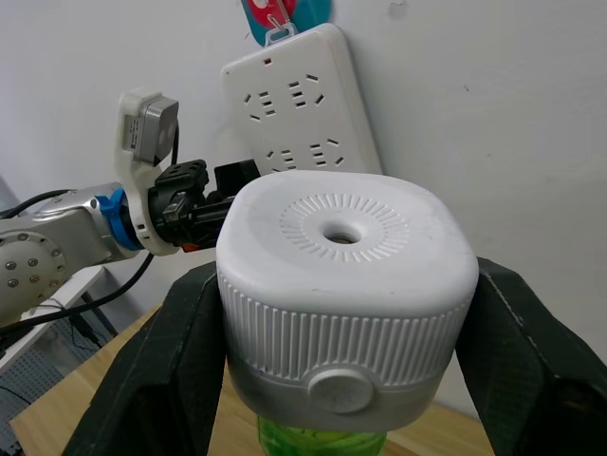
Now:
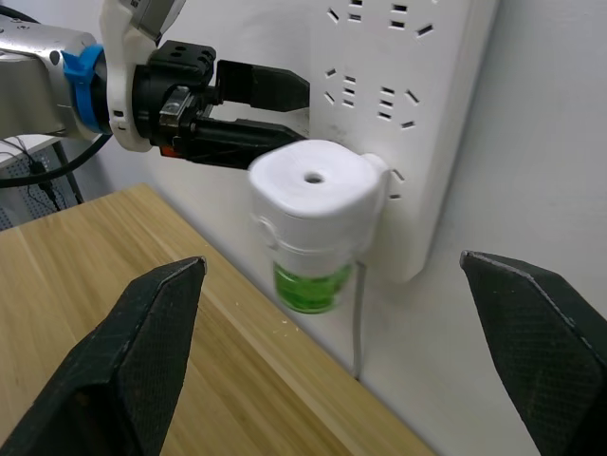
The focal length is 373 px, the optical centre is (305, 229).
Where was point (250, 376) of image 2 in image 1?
hidden
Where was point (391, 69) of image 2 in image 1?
[310, 132]
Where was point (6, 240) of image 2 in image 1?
[68, 385]
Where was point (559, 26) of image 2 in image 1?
[397, 68]
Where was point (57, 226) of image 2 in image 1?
[107, 357]
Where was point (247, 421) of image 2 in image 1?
out of view
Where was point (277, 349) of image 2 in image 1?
hidden
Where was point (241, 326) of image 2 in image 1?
hidden
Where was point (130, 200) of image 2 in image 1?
hidden
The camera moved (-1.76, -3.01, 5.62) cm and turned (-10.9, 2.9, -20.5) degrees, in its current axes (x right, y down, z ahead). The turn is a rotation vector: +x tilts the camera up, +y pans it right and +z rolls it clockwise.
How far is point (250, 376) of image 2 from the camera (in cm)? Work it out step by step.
In image 1: hidden, so can't triangulate
Depth by eye ~ 36.3 cm
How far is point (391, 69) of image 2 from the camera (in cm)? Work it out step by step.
In image 1: (310, 132)
Lens distortion: small
Corrected for the turn = (310, 132) rotated by (10.9, -2.9, 20.5) degrees = (340, 58)
Parallax in x = 340 - 391 = -51 px
Pixels from centre = 340 - 305 = 35 px
Depth = (focal length * move right - pixels from centre * move ahead) / parallax = (373 * (-1.76) - 35 * 5.62) / (-51) = (-656.48 - 196.7) / (-51) = -853.18 / (-51) = 16.7 cm
